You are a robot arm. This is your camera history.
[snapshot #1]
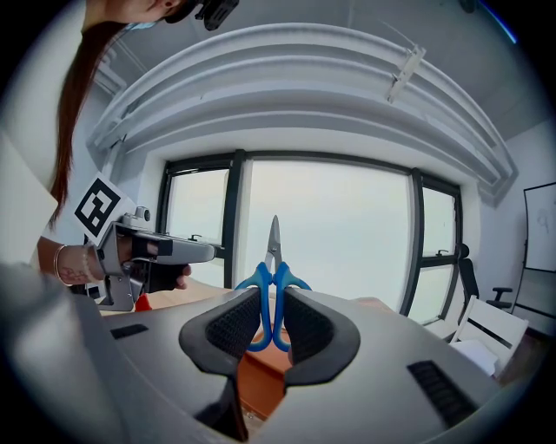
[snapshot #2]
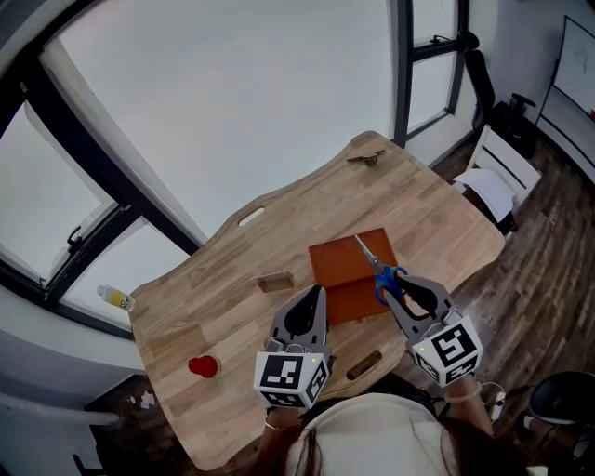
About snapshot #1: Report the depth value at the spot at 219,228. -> 42.2 inches
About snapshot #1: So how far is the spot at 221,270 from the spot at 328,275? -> 35.1 inches
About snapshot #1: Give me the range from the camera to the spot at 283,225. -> 40.6 inches
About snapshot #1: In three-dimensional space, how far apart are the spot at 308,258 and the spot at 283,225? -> 13.2 inches
